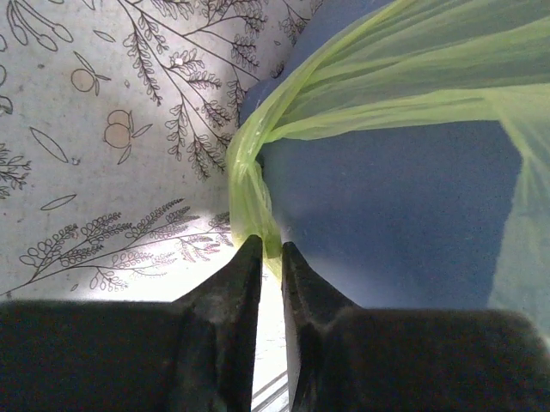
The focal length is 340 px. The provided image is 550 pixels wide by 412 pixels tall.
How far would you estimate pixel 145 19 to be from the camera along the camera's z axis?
0.115 meters

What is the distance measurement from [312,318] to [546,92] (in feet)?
0.243

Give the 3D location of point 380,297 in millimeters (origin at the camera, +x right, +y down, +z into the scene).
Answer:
(38, 31, 118)

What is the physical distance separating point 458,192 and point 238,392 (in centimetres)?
7.9

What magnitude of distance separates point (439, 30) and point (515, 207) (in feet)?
0.181

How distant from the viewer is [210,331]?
1.71 inches

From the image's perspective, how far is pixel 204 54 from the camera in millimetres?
137

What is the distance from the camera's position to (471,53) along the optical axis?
0.090 metres

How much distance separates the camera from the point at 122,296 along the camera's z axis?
140mm

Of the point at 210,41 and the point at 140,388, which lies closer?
the point at 140,388

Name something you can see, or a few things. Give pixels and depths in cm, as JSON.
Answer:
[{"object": "blue-grey bin", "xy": [387, 215], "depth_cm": 11.1}]

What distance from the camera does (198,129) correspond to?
14.5 cm

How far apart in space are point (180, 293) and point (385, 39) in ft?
0.460

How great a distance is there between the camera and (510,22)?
0.084 meters

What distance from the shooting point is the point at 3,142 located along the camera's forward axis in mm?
95

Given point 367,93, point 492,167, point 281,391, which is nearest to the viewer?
point 492,167

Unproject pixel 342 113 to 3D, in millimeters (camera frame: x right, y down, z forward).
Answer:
(24, -34, 116)

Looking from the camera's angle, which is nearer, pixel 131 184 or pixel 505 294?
pixel 505 294
